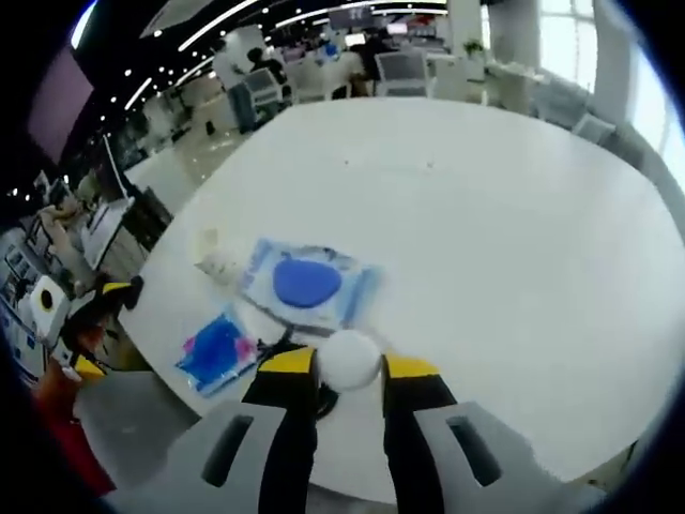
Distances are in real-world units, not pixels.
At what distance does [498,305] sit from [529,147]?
1.859ft

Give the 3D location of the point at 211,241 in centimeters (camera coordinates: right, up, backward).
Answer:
(-22.2, 1.9, -32.5)

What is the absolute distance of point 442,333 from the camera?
25.7 centimetres

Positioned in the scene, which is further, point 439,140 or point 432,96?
point 432,96

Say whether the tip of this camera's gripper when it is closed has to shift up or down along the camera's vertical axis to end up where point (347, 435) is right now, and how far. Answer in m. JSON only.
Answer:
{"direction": "down", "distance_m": 0.158}

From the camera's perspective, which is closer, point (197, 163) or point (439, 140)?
point (439, 140)

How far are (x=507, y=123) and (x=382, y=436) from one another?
948 mm

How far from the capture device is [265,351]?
0.273 m

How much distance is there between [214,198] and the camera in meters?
0.561

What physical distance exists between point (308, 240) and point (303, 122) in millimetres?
624

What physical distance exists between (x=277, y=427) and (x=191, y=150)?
513.9cm

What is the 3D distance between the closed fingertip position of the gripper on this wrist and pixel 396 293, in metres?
0.184

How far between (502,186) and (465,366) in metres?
0.373

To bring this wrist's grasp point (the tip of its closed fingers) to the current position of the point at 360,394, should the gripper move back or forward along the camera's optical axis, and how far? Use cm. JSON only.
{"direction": "forward", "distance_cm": 10.4}

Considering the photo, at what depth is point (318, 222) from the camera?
414 millimetres

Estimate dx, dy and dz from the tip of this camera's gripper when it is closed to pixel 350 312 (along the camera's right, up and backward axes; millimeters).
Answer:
(-7, -20, -155)

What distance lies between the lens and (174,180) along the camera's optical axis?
1.535 m

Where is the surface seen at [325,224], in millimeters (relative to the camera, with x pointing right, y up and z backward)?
(-38, 52, -406)

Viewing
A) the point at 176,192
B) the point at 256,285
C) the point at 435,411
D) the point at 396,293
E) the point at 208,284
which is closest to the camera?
the point at 435,411

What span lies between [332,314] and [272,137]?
733 millimetres

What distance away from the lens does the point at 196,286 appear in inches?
14.91

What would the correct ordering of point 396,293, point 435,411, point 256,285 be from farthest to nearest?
1. point 256,285
2. point 396,293
3. point 435,411

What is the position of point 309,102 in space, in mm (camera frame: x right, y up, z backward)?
(-417, 1691, -2123)

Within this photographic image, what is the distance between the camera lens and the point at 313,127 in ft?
2.329

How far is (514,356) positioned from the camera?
21.2cm

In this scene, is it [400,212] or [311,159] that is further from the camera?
[311,159]

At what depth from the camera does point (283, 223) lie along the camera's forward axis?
0.431 m
